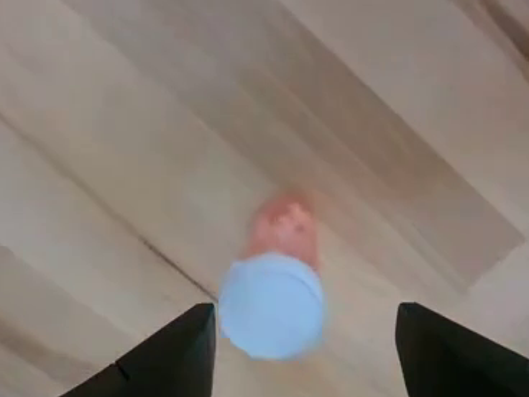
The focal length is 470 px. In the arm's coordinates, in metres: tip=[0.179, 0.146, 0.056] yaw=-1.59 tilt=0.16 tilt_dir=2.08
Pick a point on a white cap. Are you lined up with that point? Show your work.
White cap: pixel (272, 301)
Where the gripper would land: (317, 306)
Error right in the image: about -0.011 m
Error up in the image: about 0.002 m
Image right, in the arm's axes = (cos(yaw), sin(yaw)) = (cos(-1.59), sin(-1.59)) = (-0.019, -1.000)
Image up, in the arm's axes = (-sin(yaw), cos(yaw)) = (1.000, -0.019)
Move = error right * image right + error up * image up = -0.011 * (-0.019, -1.000) + 0.002 * (1.000, -0.019) = (0.002, 0.011) m
New position = tip + move = (0.179, 0.146) + (0.002, 0.011) = (0.181, 0.157) m
Distance to move = sqrt(0.002^2 + 0.011^2) = 0.011 m
Lined up (within 0.02 m)? 0.011 < 0.02, so yes
